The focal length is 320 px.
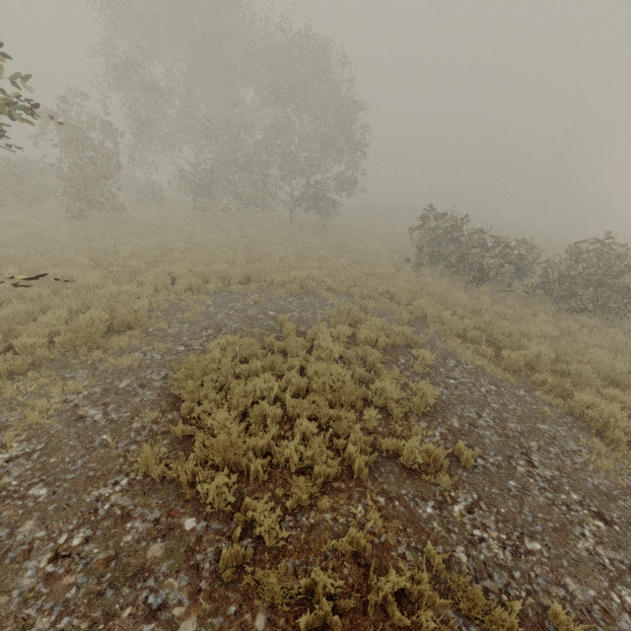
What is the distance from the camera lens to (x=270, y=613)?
3508 mm

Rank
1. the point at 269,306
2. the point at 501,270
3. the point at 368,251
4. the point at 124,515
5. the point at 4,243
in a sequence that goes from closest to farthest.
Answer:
the point at 124,515, the point at 269,306, the point at 4,243, the point at 501,270, the point at 368,251

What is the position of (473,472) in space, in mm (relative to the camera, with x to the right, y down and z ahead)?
(2827, 2810, 5637)

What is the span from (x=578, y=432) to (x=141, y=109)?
24.5 m

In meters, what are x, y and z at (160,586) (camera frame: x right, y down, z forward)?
(-1.78, 3.09, 3.61)

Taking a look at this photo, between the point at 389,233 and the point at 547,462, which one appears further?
the point at 389,233

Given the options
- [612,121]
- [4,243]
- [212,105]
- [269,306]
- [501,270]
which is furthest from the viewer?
[612,121]

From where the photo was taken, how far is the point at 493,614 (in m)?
3.56

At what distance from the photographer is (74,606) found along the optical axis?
3355 millimetres

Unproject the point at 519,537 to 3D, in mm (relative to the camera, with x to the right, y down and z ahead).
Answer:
(3002, 3278, 4652)

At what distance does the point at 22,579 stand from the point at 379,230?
2853 cm

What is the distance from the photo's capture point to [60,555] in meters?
3.75

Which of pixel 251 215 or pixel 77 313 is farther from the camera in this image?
pixel 251 215

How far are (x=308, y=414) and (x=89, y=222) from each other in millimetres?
17543

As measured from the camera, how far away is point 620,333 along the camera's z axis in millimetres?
11984

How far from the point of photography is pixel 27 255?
37.2ft

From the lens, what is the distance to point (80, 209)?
56.4ft

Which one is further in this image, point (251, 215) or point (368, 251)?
point (251, 215)

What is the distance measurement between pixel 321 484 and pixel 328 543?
2.77 ft

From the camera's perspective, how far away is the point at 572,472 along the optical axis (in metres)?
5.93

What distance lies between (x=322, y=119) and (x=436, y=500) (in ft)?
77.0

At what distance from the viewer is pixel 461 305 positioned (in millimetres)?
12758
